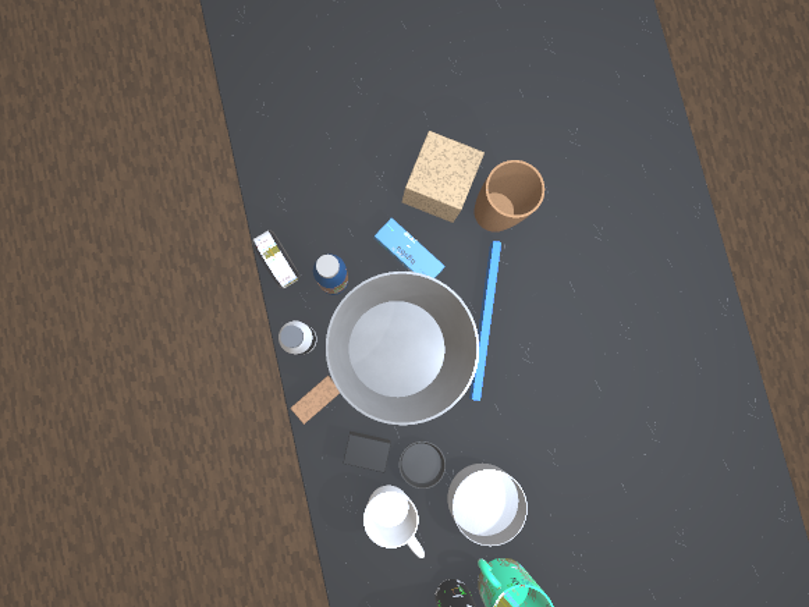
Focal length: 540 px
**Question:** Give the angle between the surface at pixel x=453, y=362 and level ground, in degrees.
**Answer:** ~77°.

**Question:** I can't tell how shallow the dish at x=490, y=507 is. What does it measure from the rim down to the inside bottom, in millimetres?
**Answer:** ~41 mm.

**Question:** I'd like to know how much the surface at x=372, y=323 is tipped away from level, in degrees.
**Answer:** ~0°.

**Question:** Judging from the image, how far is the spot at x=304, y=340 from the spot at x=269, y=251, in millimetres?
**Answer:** ~138 mm.

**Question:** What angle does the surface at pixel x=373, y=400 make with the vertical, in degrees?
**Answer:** ~13°.

